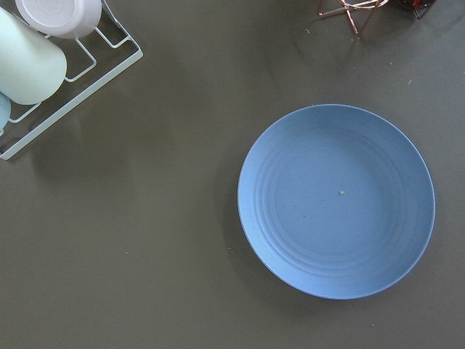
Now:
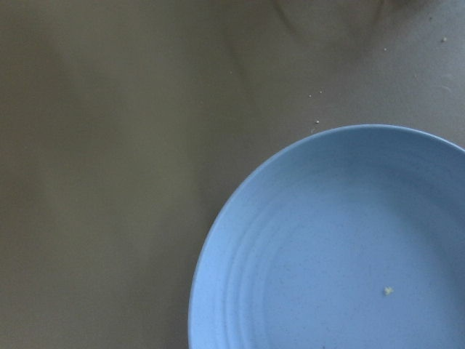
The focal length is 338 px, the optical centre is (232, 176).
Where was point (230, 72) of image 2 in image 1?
[267, 77]
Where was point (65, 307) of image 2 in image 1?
[177, 185]
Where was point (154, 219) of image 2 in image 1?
[222, 148]
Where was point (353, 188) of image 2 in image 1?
[328, 140]
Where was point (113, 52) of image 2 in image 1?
[208, 65]
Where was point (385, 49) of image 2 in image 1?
[354, 67]
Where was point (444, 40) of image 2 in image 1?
[390, 64]
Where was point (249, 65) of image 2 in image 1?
[277, 73]
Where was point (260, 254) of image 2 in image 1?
[275, 167]
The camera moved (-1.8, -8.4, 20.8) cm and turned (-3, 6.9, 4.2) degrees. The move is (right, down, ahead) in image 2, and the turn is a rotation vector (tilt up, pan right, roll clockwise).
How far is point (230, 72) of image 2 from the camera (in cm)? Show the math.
Match in image 1: (267, 77)
Lens distortion: small
Without the rotation = (267, 77) rotated by (3, -6.9, -4.2) degrees = (218, 57)
Parallax in y = 57 - 72 = -15 px
Pixels from centre = 57 - 176 = -119 px
Depth = (focal length * move down - pixels from centre * move ahead) / parallax = (338 * (-8.4) - (-119) * 20.8) / (-15) = (-2839.2 - (-2475.2)) / (-15) = -364 / (-15) = 24.3 cm
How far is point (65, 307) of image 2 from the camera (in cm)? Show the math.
Match in image 1: (177, 185)
Lens distortion: small
Without the rotation = (177, 185) rotated by (3, -6.9, -4.2) degrees = (134, 173)
Parallax in y = 173 - 307 = -134 px
Pixels from centre = 173 - 176 = -3 px
Depth = (focal length * move down - pixels from centre * move ahead) / parallax = (338 * (-8.4) - (-3) * 20.8) / (-134) = (-2839.2 - (-62.4)) / (-134) = -2776.8 / (-134) = 20.7 cm
